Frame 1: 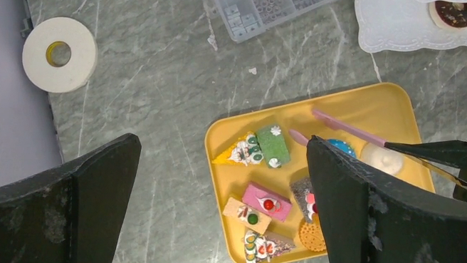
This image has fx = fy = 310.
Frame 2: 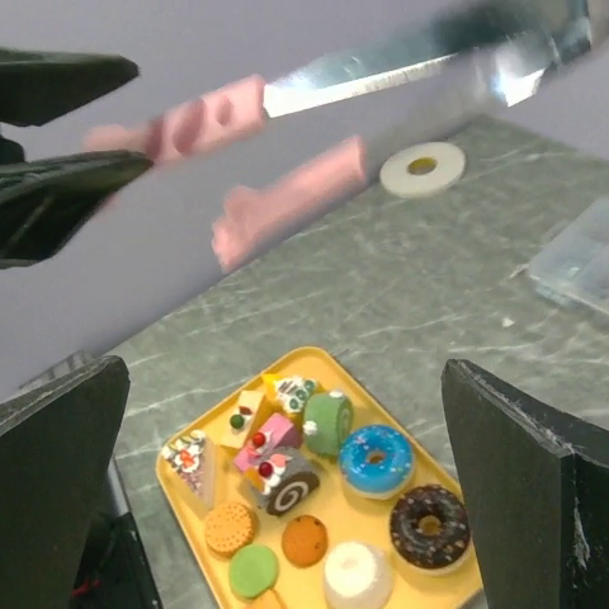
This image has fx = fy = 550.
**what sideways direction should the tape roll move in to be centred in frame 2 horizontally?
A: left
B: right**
A: left

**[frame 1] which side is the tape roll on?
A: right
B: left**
B: left

